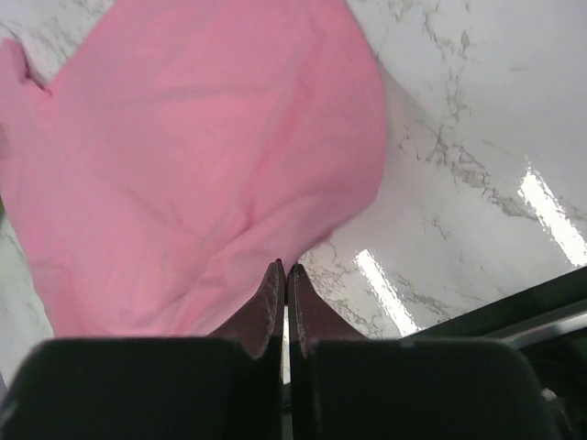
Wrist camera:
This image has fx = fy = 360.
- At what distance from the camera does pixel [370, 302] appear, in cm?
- Approximately 31.0 centimetres
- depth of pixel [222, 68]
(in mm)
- Approximately 351 millimetres
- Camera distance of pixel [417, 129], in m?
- Approximately 0.272 metres
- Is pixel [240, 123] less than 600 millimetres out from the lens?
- Yes
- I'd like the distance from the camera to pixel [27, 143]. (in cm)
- Approximately 54.8 centimetres
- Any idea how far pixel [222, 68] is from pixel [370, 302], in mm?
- Approximately 262 millimetres
